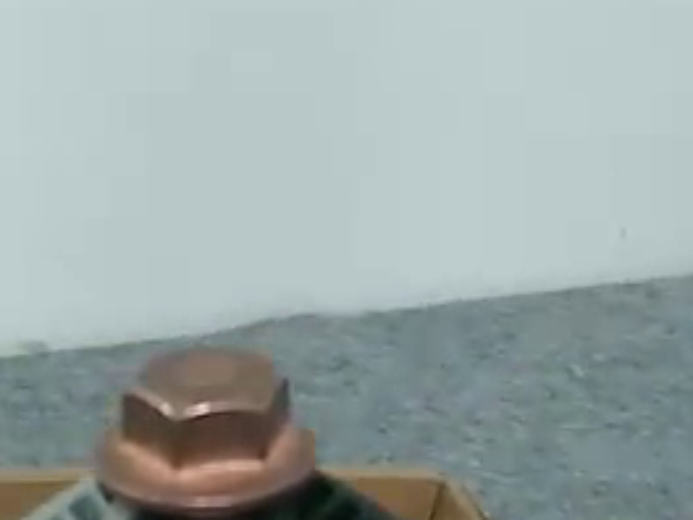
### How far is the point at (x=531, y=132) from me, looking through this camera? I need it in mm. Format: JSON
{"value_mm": 676}

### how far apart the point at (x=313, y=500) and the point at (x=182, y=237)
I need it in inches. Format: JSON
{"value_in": 19.8}

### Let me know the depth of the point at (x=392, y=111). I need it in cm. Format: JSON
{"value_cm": 63.2}

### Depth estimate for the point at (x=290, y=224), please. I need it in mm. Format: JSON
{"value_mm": 643}

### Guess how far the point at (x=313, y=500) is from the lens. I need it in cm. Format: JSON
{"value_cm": 11.6}

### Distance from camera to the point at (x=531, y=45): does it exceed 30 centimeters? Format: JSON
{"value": true}

